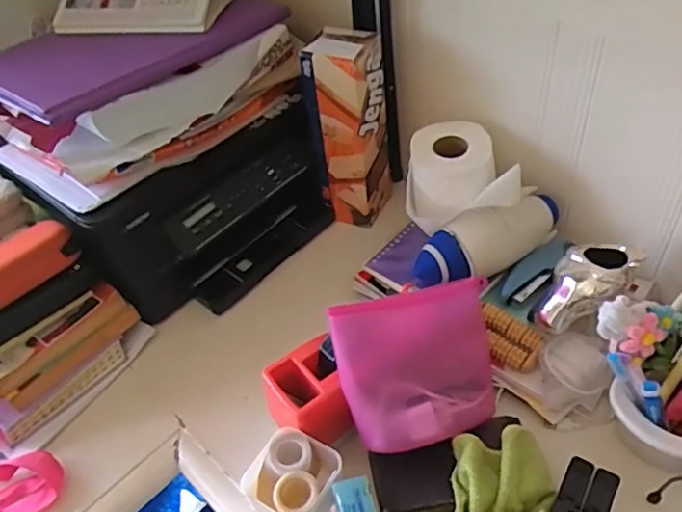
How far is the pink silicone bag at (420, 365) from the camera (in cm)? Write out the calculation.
Edge pixels: (340, 385), (490, 354)
Actual size ≈ 15.8 cm
Size in pixels = √((490 − 340)² + (385 − 354)²) = 153 px
Focal length ≈ 580 px
Depth = focal length × actual size / size in pixels = 580 × 15.8 / 153 = 59.9 cm
